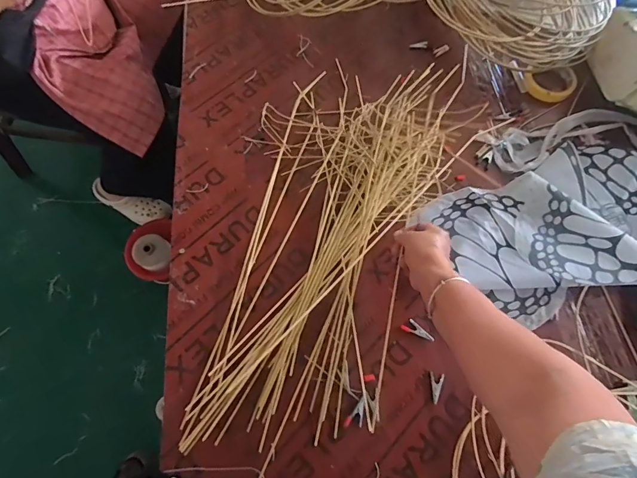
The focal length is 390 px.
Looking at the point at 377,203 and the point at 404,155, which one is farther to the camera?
the point at 404,155

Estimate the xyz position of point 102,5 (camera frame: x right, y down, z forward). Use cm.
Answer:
(-51.8, -55.9, 94.0)

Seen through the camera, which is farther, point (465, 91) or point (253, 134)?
point (465, 91)

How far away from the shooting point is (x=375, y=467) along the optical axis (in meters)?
0.504

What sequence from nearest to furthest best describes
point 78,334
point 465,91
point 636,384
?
point 636,384 → point 465,91 → point 78,334

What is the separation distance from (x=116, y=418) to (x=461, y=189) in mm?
1191

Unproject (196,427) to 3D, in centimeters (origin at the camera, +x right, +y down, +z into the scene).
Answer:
(-15.8, 24.4, 50.8)

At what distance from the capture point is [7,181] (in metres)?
1.480

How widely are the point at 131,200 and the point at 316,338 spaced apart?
969 mm

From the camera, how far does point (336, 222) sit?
0.624 meters

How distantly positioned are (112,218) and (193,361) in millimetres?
1107

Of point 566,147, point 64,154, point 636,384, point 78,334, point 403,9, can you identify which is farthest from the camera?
point 64,154

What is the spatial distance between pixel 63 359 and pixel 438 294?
1.222 metres

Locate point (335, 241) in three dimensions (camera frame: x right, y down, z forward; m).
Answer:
(0.026, 0.004, 0.599)

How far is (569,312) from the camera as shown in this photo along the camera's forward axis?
586 mm

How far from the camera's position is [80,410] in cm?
115.8

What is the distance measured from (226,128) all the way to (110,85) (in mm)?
415

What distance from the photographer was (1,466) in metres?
1.067

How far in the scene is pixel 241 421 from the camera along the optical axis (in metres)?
0.517

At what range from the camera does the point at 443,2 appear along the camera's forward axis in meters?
0.757

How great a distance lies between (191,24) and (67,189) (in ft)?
3.486

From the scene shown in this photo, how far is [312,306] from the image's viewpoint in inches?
22.25

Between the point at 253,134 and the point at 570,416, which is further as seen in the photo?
the point at 253,134
